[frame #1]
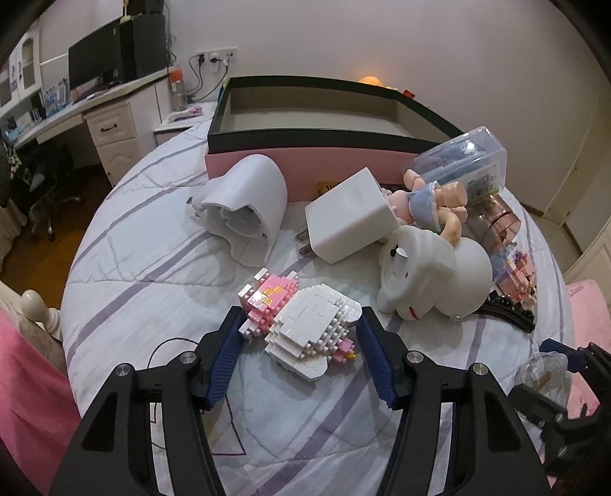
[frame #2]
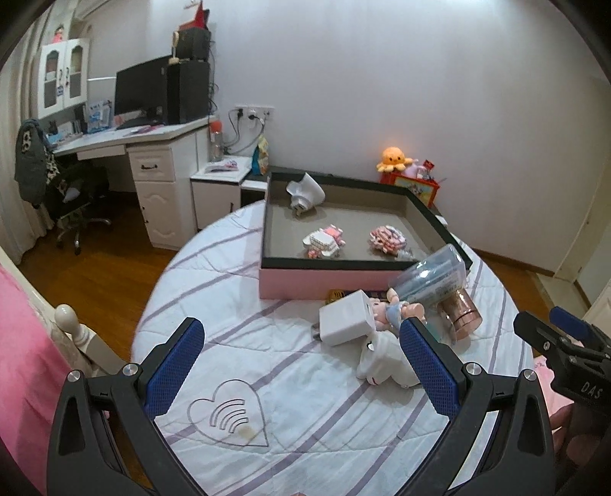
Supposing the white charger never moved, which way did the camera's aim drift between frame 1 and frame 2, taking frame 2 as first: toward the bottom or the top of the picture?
the bottom
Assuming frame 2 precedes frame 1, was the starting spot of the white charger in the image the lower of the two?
yes
